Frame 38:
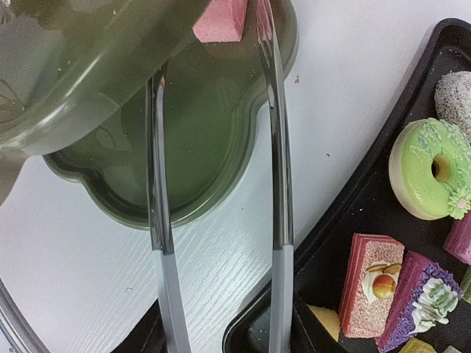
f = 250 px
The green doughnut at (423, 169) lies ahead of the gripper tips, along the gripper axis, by 2 inches.
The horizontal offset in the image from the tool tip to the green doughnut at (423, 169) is 5 inches to the right.
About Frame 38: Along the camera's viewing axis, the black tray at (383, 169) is 6 inches out.
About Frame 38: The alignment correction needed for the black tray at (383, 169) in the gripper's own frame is 4 inches to the right and 1 inch up.
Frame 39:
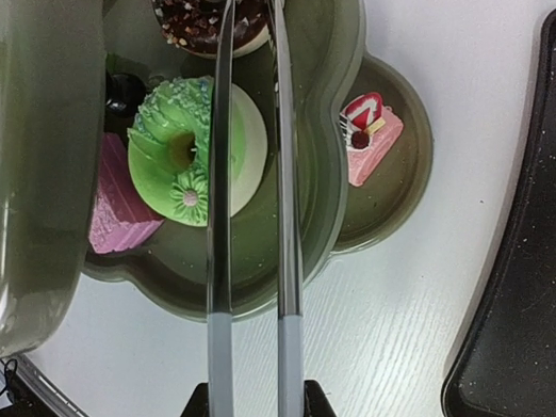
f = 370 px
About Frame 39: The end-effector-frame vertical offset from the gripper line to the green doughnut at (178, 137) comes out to 2 inches up.
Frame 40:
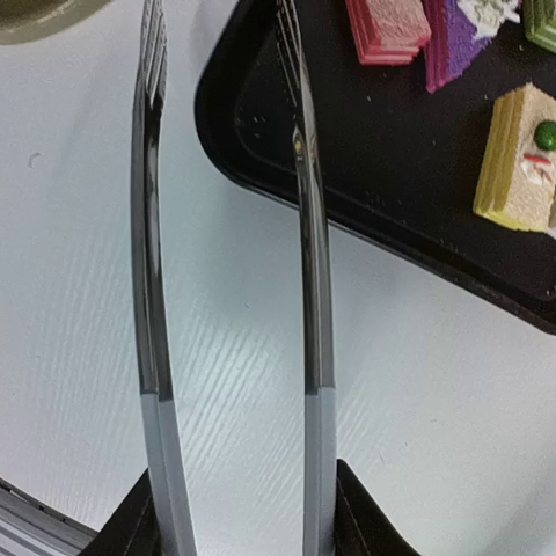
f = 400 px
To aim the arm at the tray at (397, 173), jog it 3 inches to the right and 2 inches up.
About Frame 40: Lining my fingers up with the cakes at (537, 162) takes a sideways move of 5 inches to the right.
